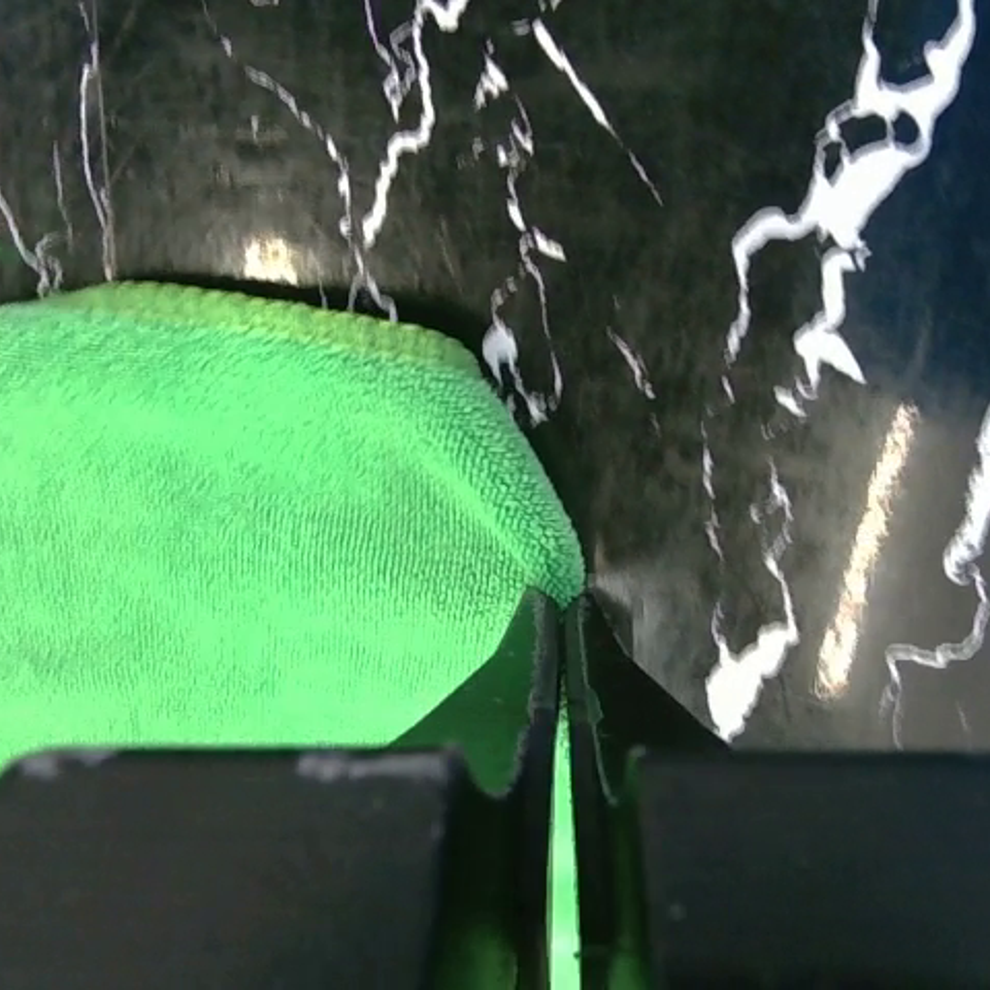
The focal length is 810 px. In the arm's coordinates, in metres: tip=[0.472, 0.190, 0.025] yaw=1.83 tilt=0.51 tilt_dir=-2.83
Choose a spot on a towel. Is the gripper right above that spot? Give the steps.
Towel: at (207, 516)
Going straight down, the gripper lands at: (563, 581)
Gap right in the picture ~ -0.065 m
Gap up in the picture ~ 0.016 m
Picture right, in the arm's axes = (cos(yaw), sin(yaw)) = (cos(1.83), sin(1.83)) = (-0.256, 0.967)
Picture up, in the arm's axes = (-sin(yaw), cos(yaw)) = (-0.967, -0.256)
Move = gap right * picture right + gap up * picture up = -0.065 * (-0.256, 0.967) + 0.016 * (-0.967, -0.256) = (0.001, -0.067) m
New position = tip + move = (0.472, 0.190) + (0.001, -0.067) = (0.473, 0.123) m
Length of the move = sqrt(0.001**2 + (-0.067)**2) = 0.067 m
Lined up (within 0.02 m)? 0.067 >= 0.02, so no
